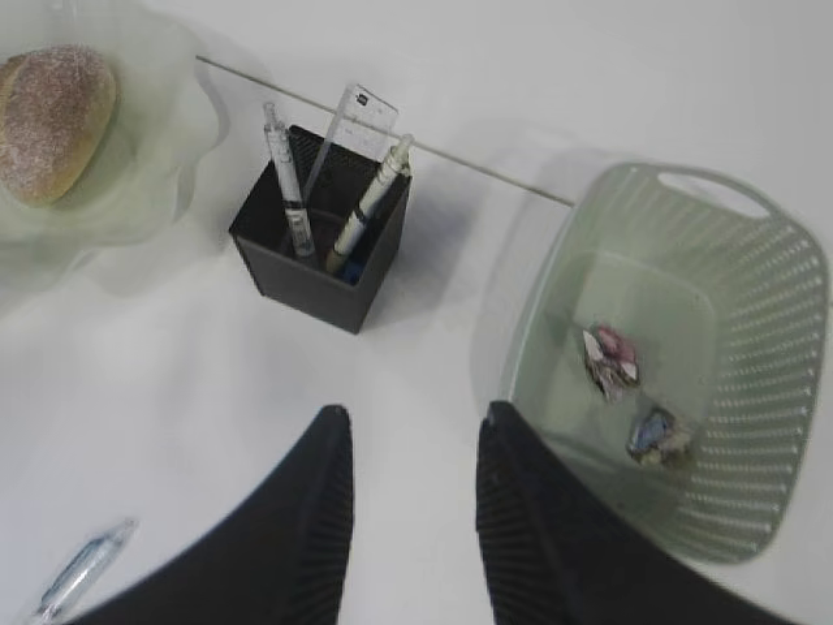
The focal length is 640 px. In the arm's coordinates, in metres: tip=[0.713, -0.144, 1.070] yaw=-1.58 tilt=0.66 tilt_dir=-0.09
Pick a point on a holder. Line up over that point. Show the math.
Holder: pixel (340, 300)
Going straight down, the gripper lands at: (375, 434)
Gap right in the picture ≈ -0.022 m
Gap up in the picture ≈ 0.074 m
Picture right, in the arm's axes = (cos(yaw), sin(yaw)) = (cos(-1.58), sin(-1.58)) = (-0.009, -1.000)
Picture up, in the arm's axes = (-sin(yaw), cos(yaw)) = (1.000, -0.009)
Move = gap right · picture right + gap up · picture up = -0.022 · (-0.009, -1.000) + 0.074 · (1.000, -0.009) = (0.074, 0.021) m
New position = tip + move = (0.713, -0.144) + (0.074, 0.021) = (0.787, -0.123) m
Length of the move = √(0.074² + 0.021²) = 0.077 m
Lined up to begin with (within 0.02 m)? 0.077 ≥ 0.02, so no
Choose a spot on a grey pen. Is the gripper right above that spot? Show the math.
Grey pen: pixel (99, 552)
Going straight down, the gripper lands at: (375, 434)
Gap right in the picture ≈ -0.160 m
Gap up in the picture ≈ -0.063 m
Picture right, in the arm's axes = (cos(yaw), sin(yaw)) = (cos(-1.58), sin(-1.58)) = (-0.009, -1.000)
Picture up, in the arm's axes = (-sin(yaw), cos(yaw)) = (1.000, -0.009)
Move = gap right · picture right + gap up · picture up = -0.160 · (-0.009, -1.000) + (-0.063) · (1.000, -0.009) = (-0.062, 0.161) m
New position = tip + move = (0.713, -0.144) + (-0.062, 0.161) = (0.651, 0.017) m
Length of the move = √((-0.062)² + 0.161²) = 0.173 m
Lined up (within 0.02 m)? 0.173 ≥ 0.02, so no
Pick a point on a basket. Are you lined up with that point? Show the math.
Basket: pixel (716, 289)
Going straight down, the gripper lands at: (375, 434)
Gap right in the picture ≈ 0.233 m
Gap up in the picture ≈ 0.095 m
Picture right, in the arm's axes = (cos(yaw), sin(yaw)) = (cos(-1.58), sin(-1.58)) = (-0.009, -1.000)
Picture up, in the arm's axes = (-sin(yaw), cos(yaw)) = (1.000, -0.009)
Move = gap right · picture right + gap up · picture up = 0.233 · (-0.009, -1.000) + 0.095 · (1.000, -0.009) = (0.093, -0.234) m
New position = tip + move = (0.713, -0.144) + (0.093, -0.234) = (0.806, -0.378) m
Length of the move = √(0.093² + (-0.234)²) = 0.252 m
Lined up (within 0.02 m)? 0.252 ≥ 0.02, so no
